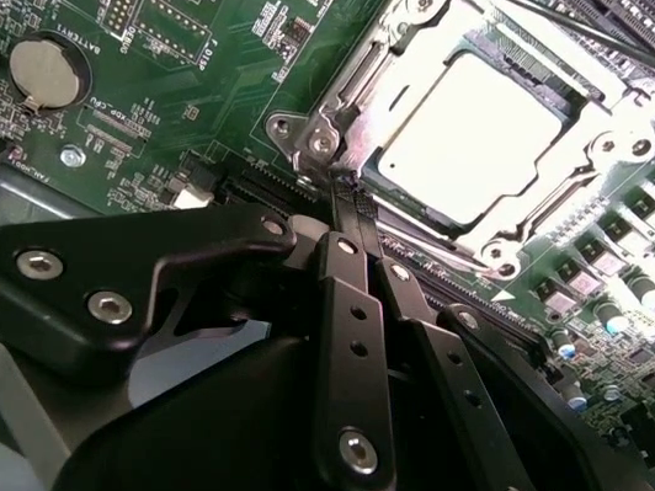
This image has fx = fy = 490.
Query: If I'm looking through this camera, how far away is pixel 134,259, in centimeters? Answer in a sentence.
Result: From the viewpoint of this photo, pixel 134,259 is 8.1 cm away.
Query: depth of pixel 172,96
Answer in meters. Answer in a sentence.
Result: Pixel 172,96 lies at roughly 0.145 m from the camera.
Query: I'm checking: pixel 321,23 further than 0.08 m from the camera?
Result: yes
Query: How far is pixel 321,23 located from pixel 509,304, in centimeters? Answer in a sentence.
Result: From pixel 321,23 to pixel 509,304 it is 12.1 cm.
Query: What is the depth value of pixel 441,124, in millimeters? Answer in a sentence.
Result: In this image, the depth of pixel 441,124 is roughly 140 mm.
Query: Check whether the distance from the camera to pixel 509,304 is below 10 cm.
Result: no
